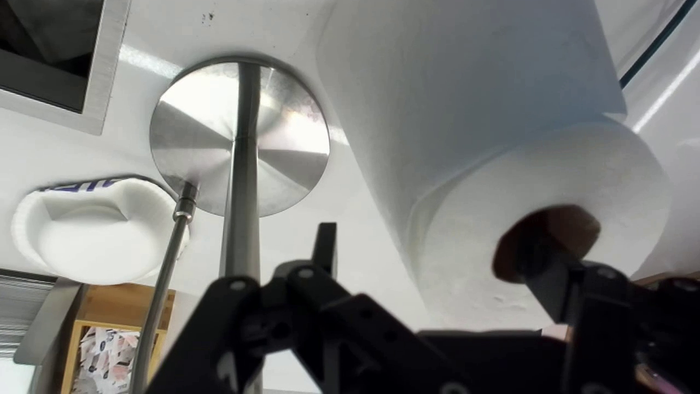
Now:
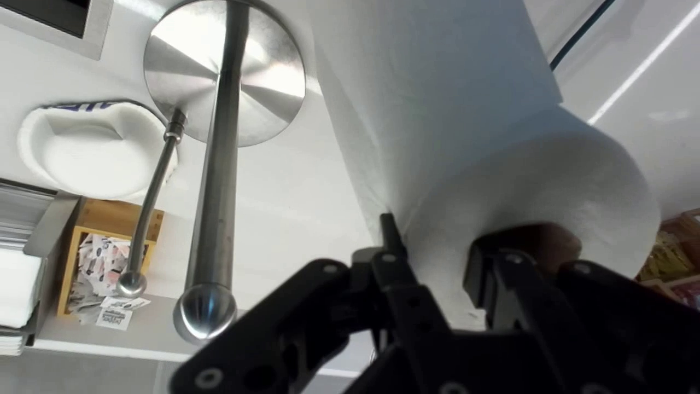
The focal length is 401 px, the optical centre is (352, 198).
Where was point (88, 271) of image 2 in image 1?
[91, 368]
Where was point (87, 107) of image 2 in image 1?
[88, 186]
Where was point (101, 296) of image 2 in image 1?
out of view
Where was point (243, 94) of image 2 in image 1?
[260, 162]
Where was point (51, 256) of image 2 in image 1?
[48, 355]
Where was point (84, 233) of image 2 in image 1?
[85, 327]
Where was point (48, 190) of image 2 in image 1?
[47, 278]
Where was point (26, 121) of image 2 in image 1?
[21, 206]
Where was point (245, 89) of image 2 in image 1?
[263, 155]
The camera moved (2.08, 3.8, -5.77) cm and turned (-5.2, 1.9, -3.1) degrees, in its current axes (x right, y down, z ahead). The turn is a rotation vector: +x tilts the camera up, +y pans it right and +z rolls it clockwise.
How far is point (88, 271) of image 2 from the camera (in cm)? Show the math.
Match in image 1: (91, 368)
Lens distortion: small
With the camera's turn undone = (91, 368) rotated by (5.2, -1.9, 3.1) degrees = (73, 315)
Shift in y = 315 - 271 = 44 px
Pixels from centre = 315 - 198 = 117 px
Depth = (focal length * move down - pixels from centre * move ahead) / shift = (401 * 3.8 - 117 * (-5.77)) / 44 = (1523.8 - (-675.09)) / 44 = 2198.89 / 44 = 50.0 cm
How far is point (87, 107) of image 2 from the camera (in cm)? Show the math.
Match in image 1: (88, 186)
Lens distortion: small
With the camera's turn undone = (88, 186) rotated by (5.2, -1.9, 3.1) degrees = (68, 134)
Shift in y = 134 - 107 = 27 px
Pixels from centre = 134 - 198 = -64 px
Depth = (focal length * move down - pixels from centre * move ahead) / shift = (401 * 3.8 - (-64) * (-5.77)) / 27 = (1523.8 - 369.28) / 27 = 1154.52 / 27 = 42.8 cm
